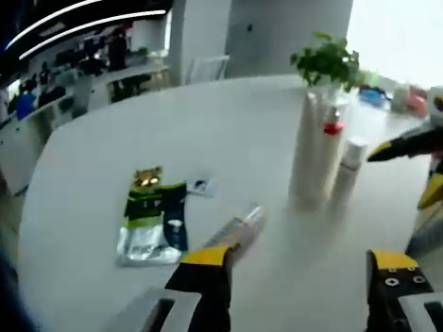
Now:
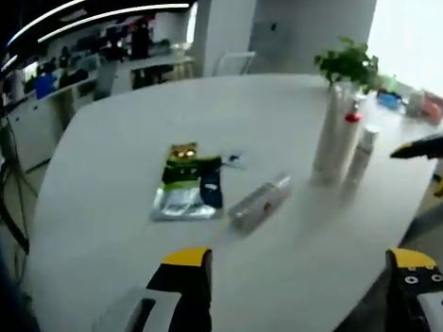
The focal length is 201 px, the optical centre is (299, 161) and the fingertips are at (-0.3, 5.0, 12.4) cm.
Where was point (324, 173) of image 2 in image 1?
[303, 196]
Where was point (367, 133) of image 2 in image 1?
[352, 147]
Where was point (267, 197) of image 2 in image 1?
[236, 236]
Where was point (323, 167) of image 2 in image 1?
[301, 191]
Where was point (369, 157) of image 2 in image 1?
[356, 174]
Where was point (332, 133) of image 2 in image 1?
[310, 149]
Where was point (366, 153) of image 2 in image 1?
[352, 170]
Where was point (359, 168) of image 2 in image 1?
[345, 186]
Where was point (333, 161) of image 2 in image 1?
[314, 182]
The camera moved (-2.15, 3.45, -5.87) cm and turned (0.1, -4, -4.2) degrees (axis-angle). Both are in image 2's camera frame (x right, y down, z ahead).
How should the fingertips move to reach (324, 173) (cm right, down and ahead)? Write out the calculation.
Same point in image 1: (303, 196)
Lens distortion: small
Without the rotation = (303, 196) rotated by (-0.1, 4, 4.2) degrees = (314, 197)
Shift in y = 197 - 173 = 24 px
Pixels from centre = 197 - 161 = 36 px
Depth = (focal length * move down - pixels from centre * move ahead) / shift = (201 * 3.45 - 36 * (-5.87)) / 24 = (693.45 - (-211.32)) / 24 = 904.77 / 24 = 37.7 cm
Right of the camera = (x - centre x) * depth / focal length = (324 - 299) * 37.7 / 201 = 4.7 cm
Down from the camera = (y - centre y) * depth / focal length = (173 - 161) * 37.7 / 201 = 2.3 cm
Offset = (right, down, depth) - fingertips = (4.7, 2.3, 37.7) - (-0.3, 5.0, 12.4) = (5.0, -2.7, 25.3) cm
If I closed now, would that point be between the fingertips? no
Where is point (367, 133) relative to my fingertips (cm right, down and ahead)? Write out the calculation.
Same point in image 1: (352, 147)
Lens distortion: small
Without the rotation = (352, 147) rotated by (-0.1, 4, 4.2) degrees = (368, 152)
Shift in y = 152 - 133 = 19 px
Pixels from centre = 152 - 161 = -9 px
Depth = (focal length * move down - pixels from centre * move ahead) / shift = (201 * 3.45 - (-9) * (-5.87)) / 19 = (693.45 - 52.83) / 19 = 640.62 / 19 = 33.7 cm
Right of the camera ~ 12.0 cm
Down from the camera ~ -4.9 cm
Offset = (right, down, depth) - fingertips = (12.0, -4.9, 33.7) - (-0.3, 5.0, 12.4) = (12.3, -9.9, 21.3) cm
If I closed now, would that point be between the fingertips? no
